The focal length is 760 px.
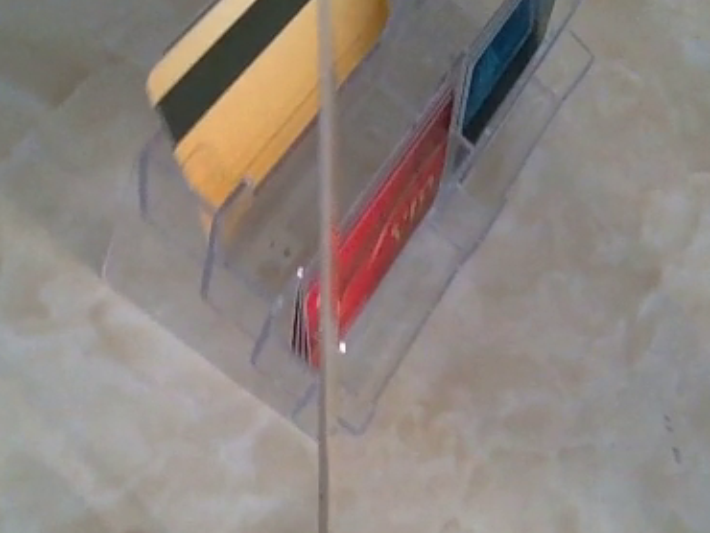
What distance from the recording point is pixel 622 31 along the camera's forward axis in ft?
1.268

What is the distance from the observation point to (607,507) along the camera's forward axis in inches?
11.84

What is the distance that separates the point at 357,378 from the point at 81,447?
9.9 cm

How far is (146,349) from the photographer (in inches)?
9.78

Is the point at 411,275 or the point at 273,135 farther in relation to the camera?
the point at 411,275

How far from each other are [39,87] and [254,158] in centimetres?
11.3

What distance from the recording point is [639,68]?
0.383 metres

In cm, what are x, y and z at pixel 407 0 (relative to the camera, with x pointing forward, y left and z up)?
(23.2, -1.6, 8.0)

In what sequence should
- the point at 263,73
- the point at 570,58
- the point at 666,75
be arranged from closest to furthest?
the point at 263,73, the point at 570,58, the point at 666,75

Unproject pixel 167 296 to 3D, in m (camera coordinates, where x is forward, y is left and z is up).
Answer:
(0.257, 0.064, -0.010)

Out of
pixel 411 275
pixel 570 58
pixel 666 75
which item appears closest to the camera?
pixel 411 275

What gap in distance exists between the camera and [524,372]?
30.4 centimetres

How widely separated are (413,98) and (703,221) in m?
0.157

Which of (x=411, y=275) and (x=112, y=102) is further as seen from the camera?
(x=411, y=275)

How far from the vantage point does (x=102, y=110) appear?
26.7cm

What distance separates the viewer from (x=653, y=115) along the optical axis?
0.377m

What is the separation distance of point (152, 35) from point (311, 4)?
0.114 meters

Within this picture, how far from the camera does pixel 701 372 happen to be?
0.341m

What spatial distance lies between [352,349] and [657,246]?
16.4 centimetres

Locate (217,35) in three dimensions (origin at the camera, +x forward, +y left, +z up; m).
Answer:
(0.166, 0.030, 0.050)

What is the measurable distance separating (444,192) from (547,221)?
7.2cm

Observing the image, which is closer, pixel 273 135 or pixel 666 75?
pixel 273 135

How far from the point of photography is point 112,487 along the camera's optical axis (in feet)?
0.759
